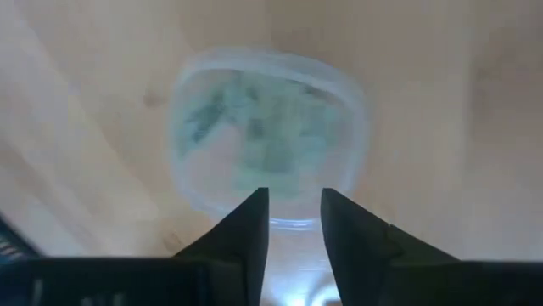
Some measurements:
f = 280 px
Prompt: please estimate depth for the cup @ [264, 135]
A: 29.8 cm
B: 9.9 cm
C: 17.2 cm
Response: C

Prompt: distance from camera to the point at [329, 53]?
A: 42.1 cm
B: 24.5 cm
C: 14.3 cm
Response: C

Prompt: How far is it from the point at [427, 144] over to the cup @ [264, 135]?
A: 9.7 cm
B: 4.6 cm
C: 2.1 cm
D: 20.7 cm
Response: A

